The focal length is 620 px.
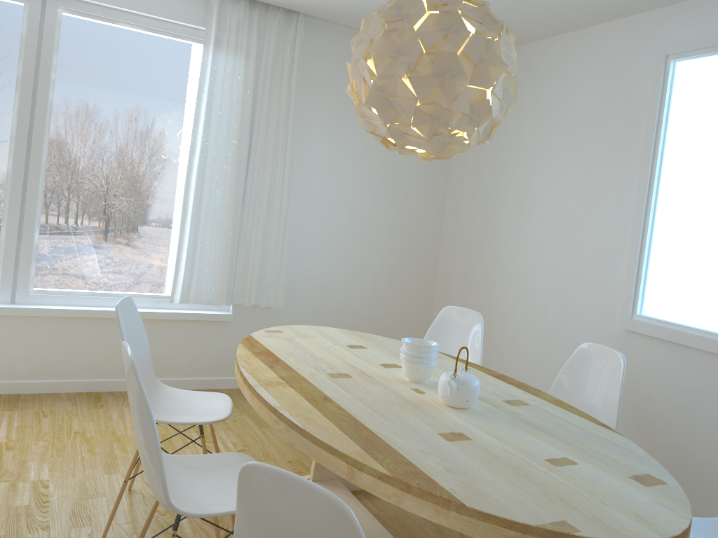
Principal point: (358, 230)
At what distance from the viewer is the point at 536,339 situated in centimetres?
408

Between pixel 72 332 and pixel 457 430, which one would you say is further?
pixel 72 332

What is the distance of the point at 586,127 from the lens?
12.7 feet

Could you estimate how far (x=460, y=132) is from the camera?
2164mm

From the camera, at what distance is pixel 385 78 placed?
206 centimetres

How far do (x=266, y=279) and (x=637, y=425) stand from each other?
8.21 ft

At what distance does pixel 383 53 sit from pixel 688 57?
6.78 ft

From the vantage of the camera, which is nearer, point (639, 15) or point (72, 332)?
point (639, 15)

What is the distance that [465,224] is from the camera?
489cm

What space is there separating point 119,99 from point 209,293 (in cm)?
140

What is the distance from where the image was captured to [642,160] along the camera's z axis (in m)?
3.43

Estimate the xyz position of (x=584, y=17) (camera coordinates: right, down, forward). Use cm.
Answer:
(137, -129, 376)

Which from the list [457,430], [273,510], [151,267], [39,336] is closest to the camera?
[273,510]

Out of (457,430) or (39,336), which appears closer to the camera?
(457,430)

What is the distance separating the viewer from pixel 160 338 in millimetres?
4190

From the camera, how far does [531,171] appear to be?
4.28 metres

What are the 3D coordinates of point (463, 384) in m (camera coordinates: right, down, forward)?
(0.36, 0.54, 2.15)

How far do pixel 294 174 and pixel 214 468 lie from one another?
8.96 ft

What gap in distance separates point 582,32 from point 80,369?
3.87 m

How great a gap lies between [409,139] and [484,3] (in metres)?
0.52

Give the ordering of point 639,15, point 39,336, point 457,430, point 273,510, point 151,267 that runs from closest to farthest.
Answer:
point 273,510 → point 457,430 → point 639,15 → point 39,336 → point 151,267

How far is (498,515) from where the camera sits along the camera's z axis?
1403mm

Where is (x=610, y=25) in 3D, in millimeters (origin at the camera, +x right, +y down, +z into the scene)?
(1532, -1246, 3781)
